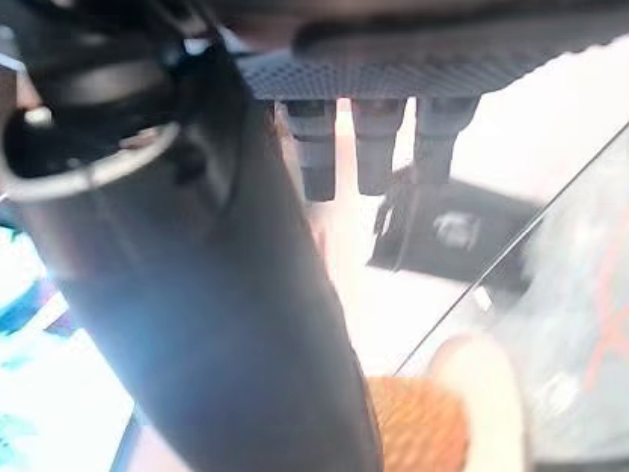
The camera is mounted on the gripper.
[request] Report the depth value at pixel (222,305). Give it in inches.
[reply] 2.8 in.
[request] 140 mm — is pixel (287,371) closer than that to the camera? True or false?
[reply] True.
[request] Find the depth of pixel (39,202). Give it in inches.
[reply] 2.3 in.
